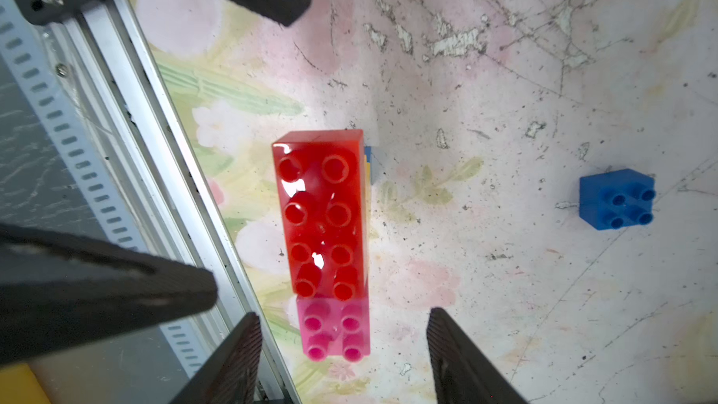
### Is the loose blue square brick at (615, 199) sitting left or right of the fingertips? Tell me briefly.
It's right for the loose blue square brick at (615, 199).

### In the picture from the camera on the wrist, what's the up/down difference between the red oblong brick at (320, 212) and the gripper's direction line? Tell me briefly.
Moving 33 mm up aligns it.

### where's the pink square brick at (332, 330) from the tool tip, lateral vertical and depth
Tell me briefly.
Approximately 5 mm left, 19 mm down and 13 mm forward.

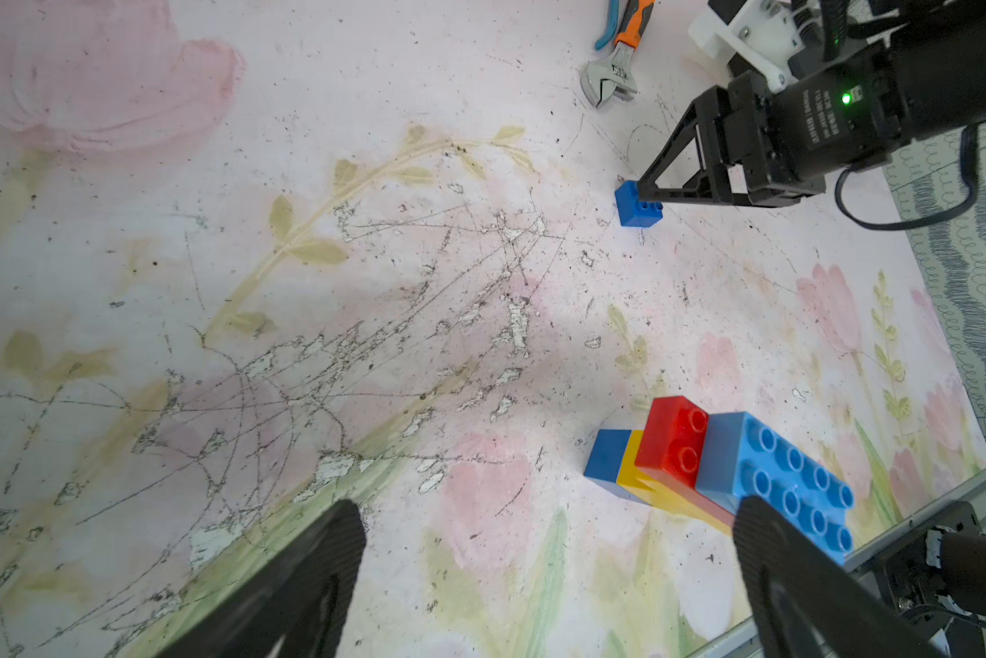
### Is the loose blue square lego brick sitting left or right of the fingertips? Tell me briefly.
It's right for the loose blue square lego brick.

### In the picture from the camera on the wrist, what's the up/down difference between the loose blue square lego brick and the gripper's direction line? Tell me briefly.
Moving 5 mm up aligns it.

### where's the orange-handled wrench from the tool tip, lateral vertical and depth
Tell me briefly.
Approximately 78 mm right, 134 mm up and 400 mm forward.

